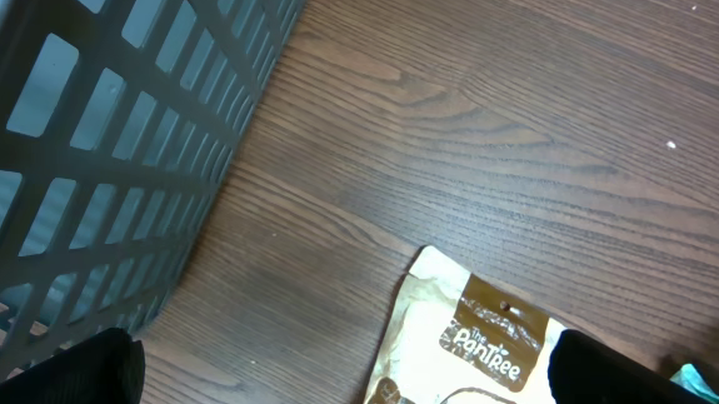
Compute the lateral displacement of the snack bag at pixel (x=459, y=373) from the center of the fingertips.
right by 3.7 in

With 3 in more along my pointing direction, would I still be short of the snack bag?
yes

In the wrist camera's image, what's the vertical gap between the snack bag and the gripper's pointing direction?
down by 6.7 in

